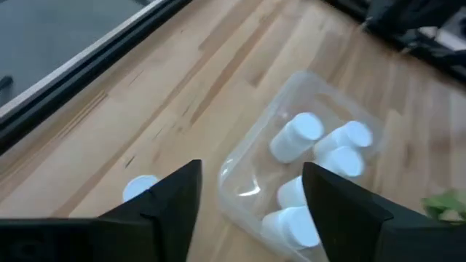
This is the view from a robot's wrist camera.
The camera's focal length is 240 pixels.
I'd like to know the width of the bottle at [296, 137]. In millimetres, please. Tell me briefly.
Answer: In reality, the bottle at [296, 137] is 37 mm wide.
